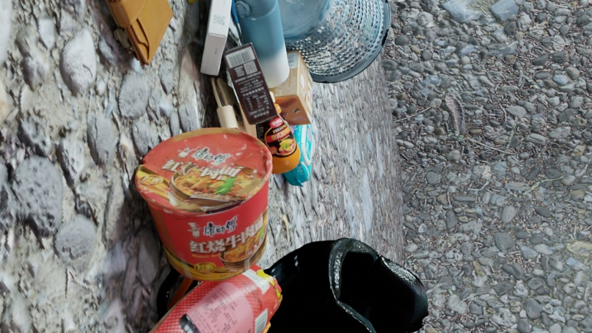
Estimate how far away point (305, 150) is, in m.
1.214
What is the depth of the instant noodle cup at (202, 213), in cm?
69.6
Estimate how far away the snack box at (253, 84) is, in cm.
93.4
